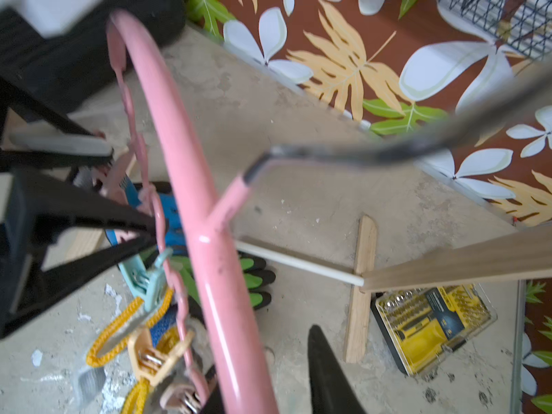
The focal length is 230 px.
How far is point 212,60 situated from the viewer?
49.8 cm

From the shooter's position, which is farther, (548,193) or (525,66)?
(548,193)

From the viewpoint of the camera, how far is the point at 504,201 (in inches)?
20.30

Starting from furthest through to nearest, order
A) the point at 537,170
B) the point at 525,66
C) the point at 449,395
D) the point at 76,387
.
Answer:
the point at 537,170, the point at 449,395, the point at 525,66, the point at 76,387

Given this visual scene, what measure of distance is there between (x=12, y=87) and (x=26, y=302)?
0.123 metres

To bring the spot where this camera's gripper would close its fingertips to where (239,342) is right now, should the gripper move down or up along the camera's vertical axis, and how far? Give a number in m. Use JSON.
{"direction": "up", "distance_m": 0.020}

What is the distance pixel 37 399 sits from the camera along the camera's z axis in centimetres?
28.3

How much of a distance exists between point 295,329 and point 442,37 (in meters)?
0.476

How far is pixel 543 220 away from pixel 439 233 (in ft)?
0.885

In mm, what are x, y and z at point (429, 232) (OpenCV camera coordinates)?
(304, 47, 457)

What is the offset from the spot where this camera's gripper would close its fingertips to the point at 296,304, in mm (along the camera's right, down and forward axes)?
(30, 94, 274)

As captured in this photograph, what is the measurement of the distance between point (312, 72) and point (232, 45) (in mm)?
205

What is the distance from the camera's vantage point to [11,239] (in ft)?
0.263

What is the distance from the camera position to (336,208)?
43.7 centimetres

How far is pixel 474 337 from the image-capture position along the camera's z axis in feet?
1.319

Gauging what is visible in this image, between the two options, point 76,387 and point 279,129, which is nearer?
point 76,387

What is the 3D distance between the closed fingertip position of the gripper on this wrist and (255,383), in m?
0.042

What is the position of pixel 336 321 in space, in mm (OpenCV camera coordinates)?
(97, 170, 371)

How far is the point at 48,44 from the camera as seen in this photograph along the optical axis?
35.2 cm

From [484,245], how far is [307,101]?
0.431 m

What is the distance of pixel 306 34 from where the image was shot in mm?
448

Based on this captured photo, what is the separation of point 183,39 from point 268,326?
0.560m

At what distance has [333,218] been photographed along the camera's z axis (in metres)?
0.429

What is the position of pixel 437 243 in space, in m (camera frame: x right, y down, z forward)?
(0.317, 0.066, 0.452)

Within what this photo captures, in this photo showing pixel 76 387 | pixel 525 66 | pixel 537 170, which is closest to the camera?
pixel 76 387

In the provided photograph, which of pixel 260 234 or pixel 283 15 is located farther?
pixel 283 15

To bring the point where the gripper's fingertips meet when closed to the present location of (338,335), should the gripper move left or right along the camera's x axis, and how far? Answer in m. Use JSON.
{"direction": "right", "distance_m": 0.097}
